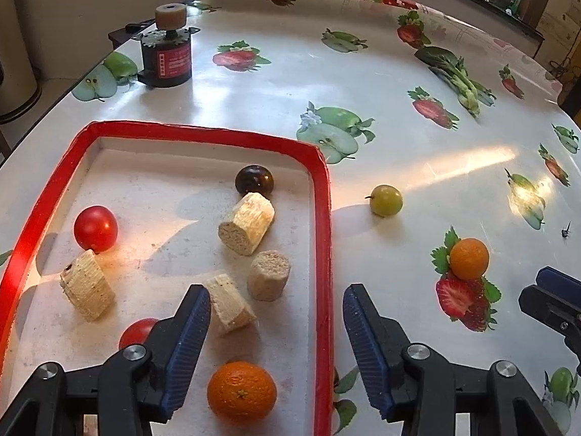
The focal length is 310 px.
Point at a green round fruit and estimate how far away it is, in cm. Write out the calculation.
Pixel: (386, 199)
Endpoints: (384, 185), (387, 216)
Size in pixels = √((387 − 384)² + (216 − 185)²) = 31 px
True size ≈ 2.5 cm
Depth = focal length × true size / size in pixels = 310 × 2.5 / 31 = 25.0 cm
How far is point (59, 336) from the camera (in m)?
0.155
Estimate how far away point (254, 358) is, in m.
0.172
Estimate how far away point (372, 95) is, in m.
0.361
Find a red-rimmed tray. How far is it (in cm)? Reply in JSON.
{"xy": [11, 286], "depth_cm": 14.5}
